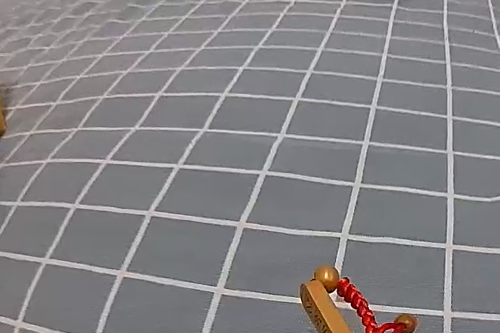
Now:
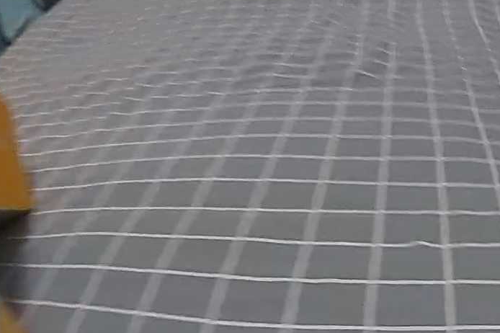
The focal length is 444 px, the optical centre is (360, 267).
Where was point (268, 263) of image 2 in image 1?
[298, 209]
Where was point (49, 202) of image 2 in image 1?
[24, 123]
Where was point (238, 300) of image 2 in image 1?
[255, 262]
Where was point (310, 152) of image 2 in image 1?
[354, 71]
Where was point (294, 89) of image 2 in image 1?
[331, 1]
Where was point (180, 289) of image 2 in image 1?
[177, 240]
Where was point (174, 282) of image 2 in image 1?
[171, 229]
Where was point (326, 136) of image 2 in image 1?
[372, 54]
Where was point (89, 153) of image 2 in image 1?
[77, 64]
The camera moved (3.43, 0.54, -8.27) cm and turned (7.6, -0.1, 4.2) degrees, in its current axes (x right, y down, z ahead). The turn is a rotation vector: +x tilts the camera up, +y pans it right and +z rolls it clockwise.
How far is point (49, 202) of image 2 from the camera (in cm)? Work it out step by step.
Match in image 1: (24, 123)
Lens distortion: too large to triangulate
Depth ≈ 35.5 cm
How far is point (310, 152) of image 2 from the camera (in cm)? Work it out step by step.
Match in image 1: (354, 71)
Lens distortion: too large to triangulate
Depth ≈ 40.1 cm
